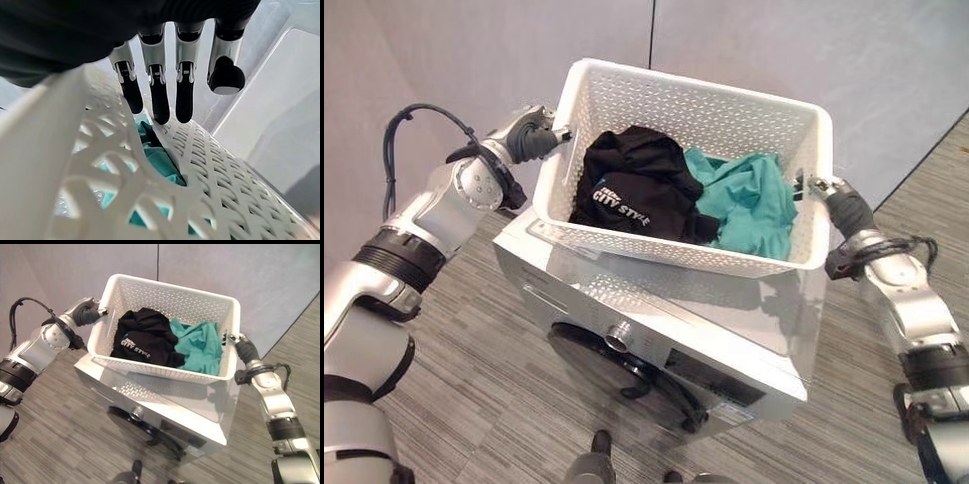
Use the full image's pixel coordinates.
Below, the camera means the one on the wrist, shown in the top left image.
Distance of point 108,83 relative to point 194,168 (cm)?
10.8 cm
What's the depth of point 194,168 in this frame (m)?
0.114 m
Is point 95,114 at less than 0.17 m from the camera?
yes
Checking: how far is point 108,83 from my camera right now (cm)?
17.4 cm
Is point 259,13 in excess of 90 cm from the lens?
no
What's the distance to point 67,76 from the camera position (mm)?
70 mm
